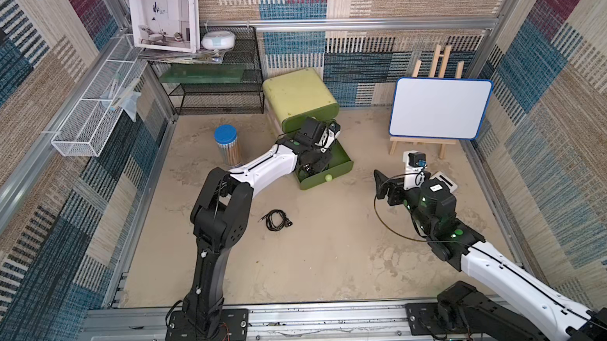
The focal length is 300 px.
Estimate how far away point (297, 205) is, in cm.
96.9
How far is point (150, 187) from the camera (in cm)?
107.1
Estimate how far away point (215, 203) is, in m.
0.572
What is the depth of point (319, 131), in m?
0.784
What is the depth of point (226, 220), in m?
0.532
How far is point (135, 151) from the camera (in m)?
1.013
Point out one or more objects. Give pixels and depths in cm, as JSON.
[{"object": "white wire basket", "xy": [86, 129], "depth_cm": 72.0}, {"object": "white oval device", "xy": [214, 39], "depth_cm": 88.2}, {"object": "black wire shelf rack", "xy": [227, 86], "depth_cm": 117.1}, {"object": "Inedia magazine", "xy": [161, 24], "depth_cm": 82.3}, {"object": "blue framed whiteboard", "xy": [421, 107], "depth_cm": 98.0}]
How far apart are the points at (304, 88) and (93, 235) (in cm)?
74.0
